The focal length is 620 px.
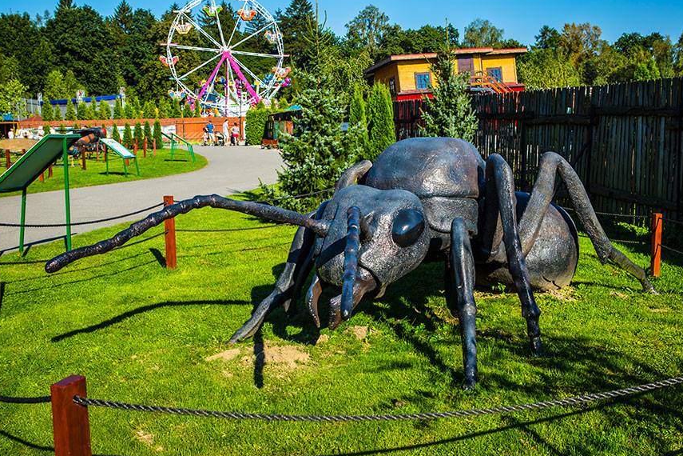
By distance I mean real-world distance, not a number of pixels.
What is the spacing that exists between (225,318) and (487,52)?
34710mm

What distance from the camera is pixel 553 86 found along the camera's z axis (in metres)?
30.9

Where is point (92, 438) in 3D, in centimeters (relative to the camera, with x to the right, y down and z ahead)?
(-169, 142, 431)

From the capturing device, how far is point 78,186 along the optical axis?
20.2 m

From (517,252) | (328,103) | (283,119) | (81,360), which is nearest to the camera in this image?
(517,252)

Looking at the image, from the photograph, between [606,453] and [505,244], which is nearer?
[606,453]

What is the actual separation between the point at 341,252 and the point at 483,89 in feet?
107

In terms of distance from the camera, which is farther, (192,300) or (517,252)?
(192,300)

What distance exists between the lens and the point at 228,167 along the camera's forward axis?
27117 mm

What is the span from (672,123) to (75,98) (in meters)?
75.1

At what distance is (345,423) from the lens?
4.47m

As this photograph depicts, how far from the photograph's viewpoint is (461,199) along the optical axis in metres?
4.90

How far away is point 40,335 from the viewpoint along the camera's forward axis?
6453 millimetres

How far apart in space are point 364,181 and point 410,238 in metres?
1.55

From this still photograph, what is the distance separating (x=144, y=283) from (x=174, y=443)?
14.6 feet

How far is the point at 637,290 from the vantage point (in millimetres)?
7334

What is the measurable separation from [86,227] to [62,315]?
6193 millimetres

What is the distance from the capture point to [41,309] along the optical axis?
7.36 m

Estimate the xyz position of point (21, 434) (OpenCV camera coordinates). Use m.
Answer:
(-2.23, 1.43, 4.45)

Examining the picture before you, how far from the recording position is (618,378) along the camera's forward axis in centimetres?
490

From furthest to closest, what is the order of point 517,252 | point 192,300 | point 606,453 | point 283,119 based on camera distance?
point 283,119, point 192,300, point 517,252, point 606,453

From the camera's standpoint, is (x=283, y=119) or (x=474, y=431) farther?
(x=283, y=119)

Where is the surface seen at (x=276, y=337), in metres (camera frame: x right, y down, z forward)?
(-0.63, 1.06, 6.10)
